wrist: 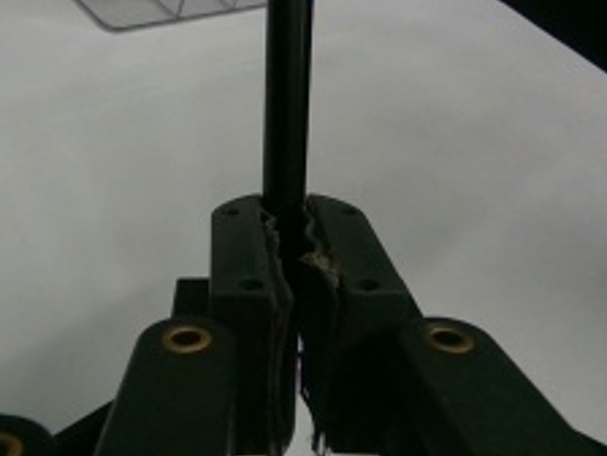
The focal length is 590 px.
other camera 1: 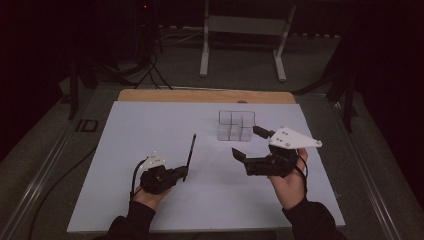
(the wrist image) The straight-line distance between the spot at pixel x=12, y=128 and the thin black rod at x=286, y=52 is 16.1 centimeters.
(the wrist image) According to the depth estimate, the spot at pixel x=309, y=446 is 17.6 centimeters from the camera.
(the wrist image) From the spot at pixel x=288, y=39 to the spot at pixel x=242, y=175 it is 15.9 centimeters.
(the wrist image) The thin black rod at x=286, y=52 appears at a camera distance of 8.5 centimeters.
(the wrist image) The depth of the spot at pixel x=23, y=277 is 17.0 centimeters.
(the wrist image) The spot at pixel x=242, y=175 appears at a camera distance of 24.2 centimeters.
